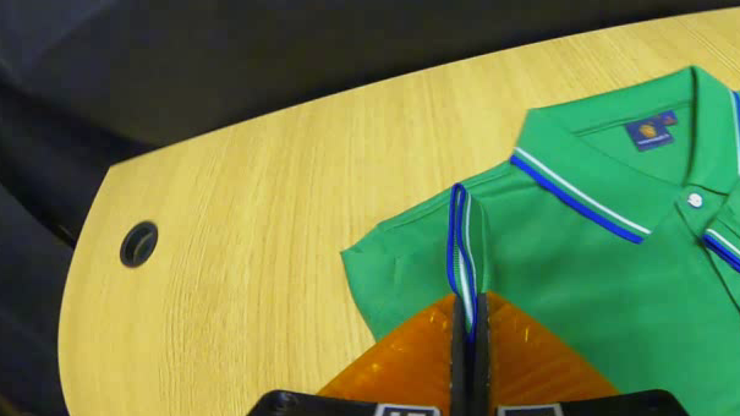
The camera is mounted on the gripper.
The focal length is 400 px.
What is the distance between the light wooden table at 250,272 and the green polo shirt at 678,284, measured point to point in mm?

~255 millimeters

In the actual world, point 414,157 is how far from point 373,326 in mm?

~133 millimeters

how far is it point 702,167 to point 219,215
I need it in mm.

~342 millimeters

Length of the straight line joining point 368,236 and point 588,395 in mm?

~176 millimeters

At what distance from the camera does point 219,215 appear in mm?

~303 millimeters

closer one? the light wooden table at 250,272 / the green polo shirt at 678,284

The green polo shirt

Can you see whether point 702,167 or point 588,395 is farther from the camera?

Point 702,167

